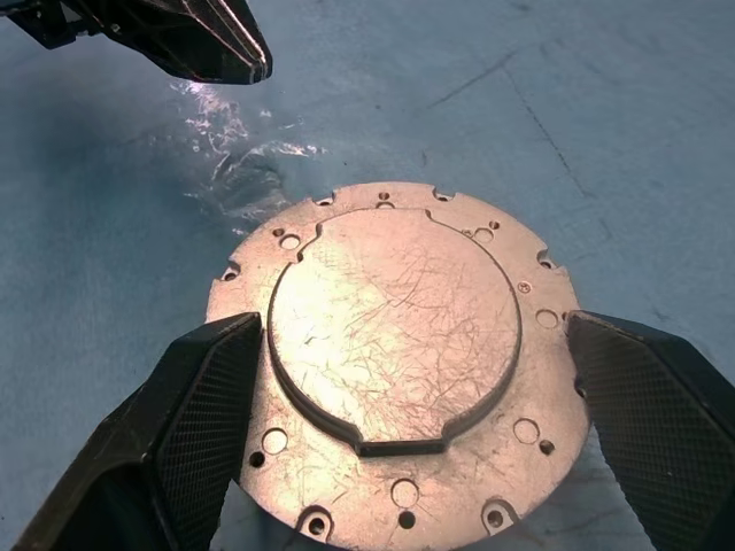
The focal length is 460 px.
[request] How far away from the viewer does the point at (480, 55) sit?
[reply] 225 mm
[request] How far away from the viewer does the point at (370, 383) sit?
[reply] 87 mm
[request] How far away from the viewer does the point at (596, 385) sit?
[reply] 86 mm
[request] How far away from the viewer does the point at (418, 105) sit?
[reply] 205 mm
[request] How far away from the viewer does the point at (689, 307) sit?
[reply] 146 mm
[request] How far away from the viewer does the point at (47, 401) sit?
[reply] 136 mm
